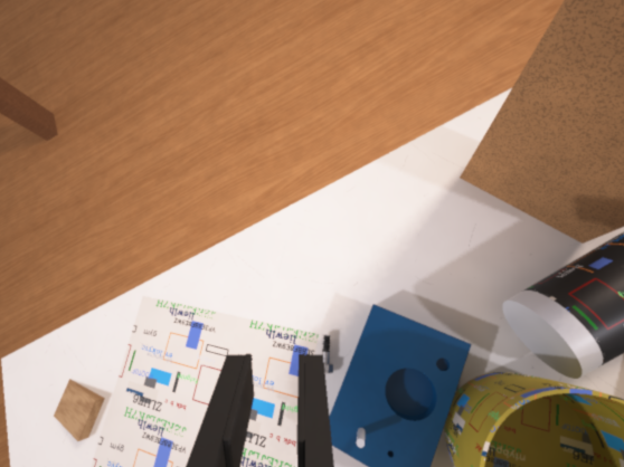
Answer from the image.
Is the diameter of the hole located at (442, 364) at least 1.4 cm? Nope
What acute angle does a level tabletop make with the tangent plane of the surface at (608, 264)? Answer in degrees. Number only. 45
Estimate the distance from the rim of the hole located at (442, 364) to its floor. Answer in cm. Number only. 0.6
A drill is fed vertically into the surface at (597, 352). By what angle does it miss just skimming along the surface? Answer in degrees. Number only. 56
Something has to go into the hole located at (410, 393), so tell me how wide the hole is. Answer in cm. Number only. 3.9
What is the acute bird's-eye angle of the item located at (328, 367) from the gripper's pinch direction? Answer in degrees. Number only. 86
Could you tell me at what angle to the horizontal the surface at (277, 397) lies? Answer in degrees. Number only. 0
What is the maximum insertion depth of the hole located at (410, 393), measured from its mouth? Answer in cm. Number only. 1.5
